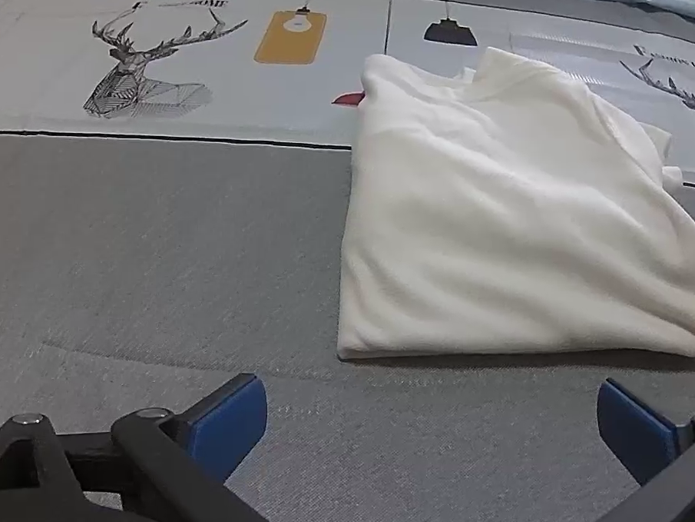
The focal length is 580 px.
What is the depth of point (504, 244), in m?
0.34
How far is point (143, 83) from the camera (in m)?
0.47
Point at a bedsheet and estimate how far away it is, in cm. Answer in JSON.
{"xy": [77, 277], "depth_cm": 32.0}
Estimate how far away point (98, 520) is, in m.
0.06
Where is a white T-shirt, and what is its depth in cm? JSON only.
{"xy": [512, 211], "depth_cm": 34.6}
